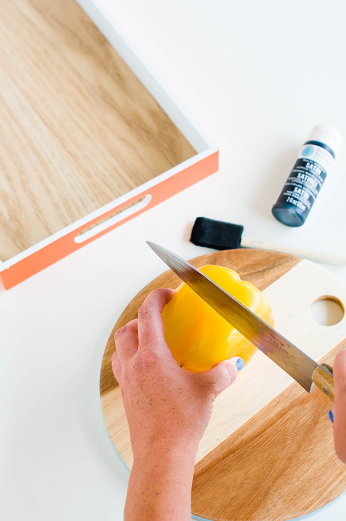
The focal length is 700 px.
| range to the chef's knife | 54.0 centimetres |
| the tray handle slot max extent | 8.7 centimetres |
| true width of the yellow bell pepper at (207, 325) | 8.6 centimetres |
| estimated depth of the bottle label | 67.2 centimetres |
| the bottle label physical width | 3.3 centimetres |
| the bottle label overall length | 6.2 centimetres |
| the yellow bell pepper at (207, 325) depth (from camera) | 58.2 centimetres |
